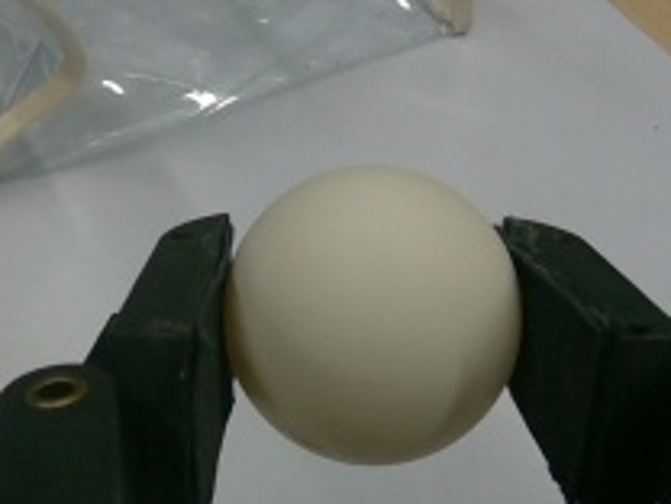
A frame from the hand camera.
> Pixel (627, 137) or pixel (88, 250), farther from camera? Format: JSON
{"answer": "pixel (627, 137)"}
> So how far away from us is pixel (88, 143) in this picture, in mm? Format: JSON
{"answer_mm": 273}
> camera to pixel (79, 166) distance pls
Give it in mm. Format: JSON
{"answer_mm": 267}
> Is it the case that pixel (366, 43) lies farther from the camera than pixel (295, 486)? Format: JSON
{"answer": true}
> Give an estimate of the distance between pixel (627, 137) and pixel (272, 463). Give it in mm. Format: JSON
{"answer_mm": 220}
